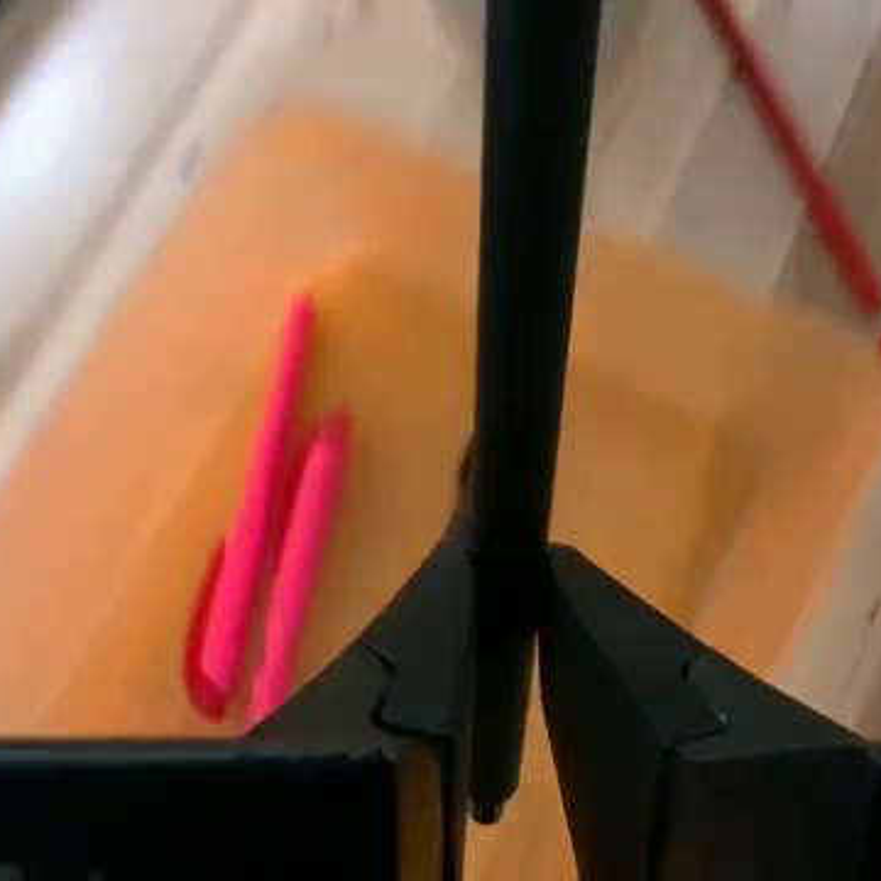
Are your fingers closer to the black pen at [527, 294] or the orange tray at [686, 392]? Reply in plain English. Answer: Between the black pen at [527, 294] and the orange tray at [686, 392], the end effector is closest to the black pen.
